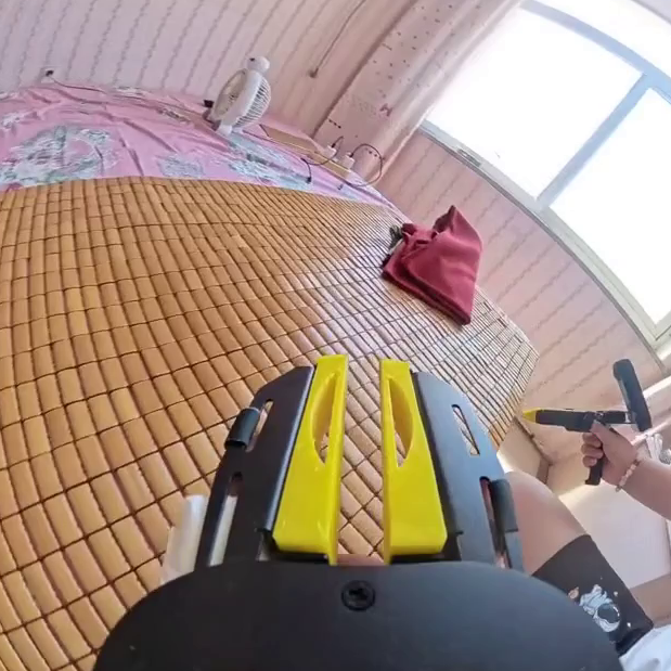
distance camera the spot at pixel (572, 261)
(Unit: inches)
47.2 inches
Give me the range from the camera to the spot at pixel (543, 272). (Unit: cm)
129.4 centimetres
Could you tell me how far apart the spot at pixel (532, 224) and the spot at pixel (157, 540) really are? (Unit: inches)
69.1 inches
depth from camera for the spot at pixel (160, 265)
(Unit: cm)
40.8 centimetres
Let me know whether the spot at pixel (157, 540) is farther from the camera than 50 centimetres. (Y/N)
N
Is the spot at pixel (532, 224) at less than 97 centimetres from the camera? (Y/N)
N
